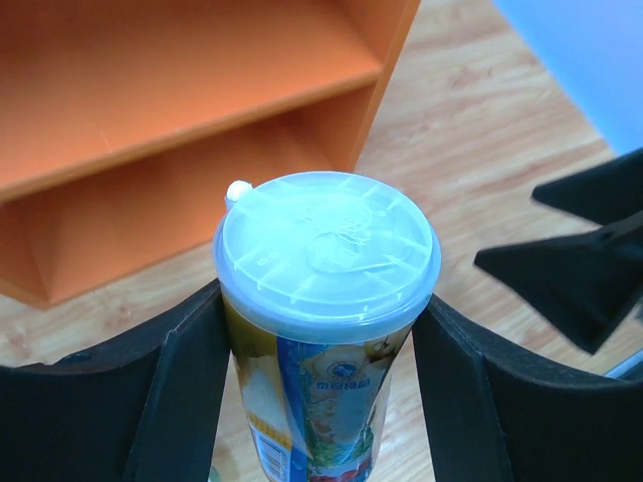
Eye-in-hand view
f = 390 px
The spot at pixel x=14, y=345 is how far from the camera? The camera sees the spot at pixel x=14, y=345 at a depth of 35.8 cm.
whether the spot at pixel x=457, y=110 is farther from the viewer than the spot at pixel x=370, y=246 Yep
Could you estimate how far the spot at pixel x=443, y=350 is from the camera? The spot at pixel x=443, y=350 lies at roughly 10.4 cm from the camera.
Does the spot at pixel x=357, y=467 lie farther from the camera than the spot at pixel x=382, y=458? Nope
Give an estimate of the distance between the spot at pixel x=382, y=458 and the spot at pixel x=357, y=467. Between the spot at pixel x=382, y=458 and the spot at pixel x=357, y=467, the distance is 25.2 cm.
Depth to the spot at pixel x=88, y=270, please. The spot at pixel x=88, y=270 has a depth from the camera of 38.3 cm.
